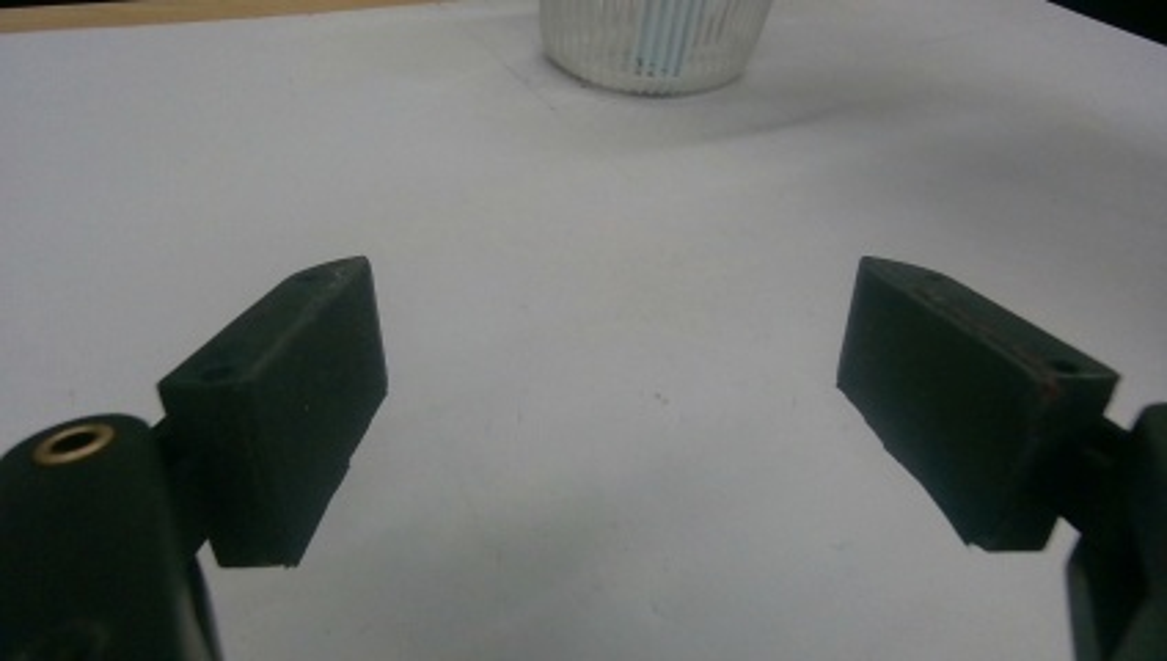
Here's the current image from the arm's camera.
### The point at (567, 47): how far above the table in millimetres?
Its height is 18 millimeters.

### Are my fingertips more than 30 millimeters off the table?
Yes

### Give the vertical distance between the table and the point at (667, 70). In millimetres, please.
It's 17 millimeters up.

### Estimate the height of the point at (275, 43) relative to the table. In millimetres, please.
Its height is 0 millimeters.

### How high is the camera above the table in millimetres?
The camera is at 141 millimeters.

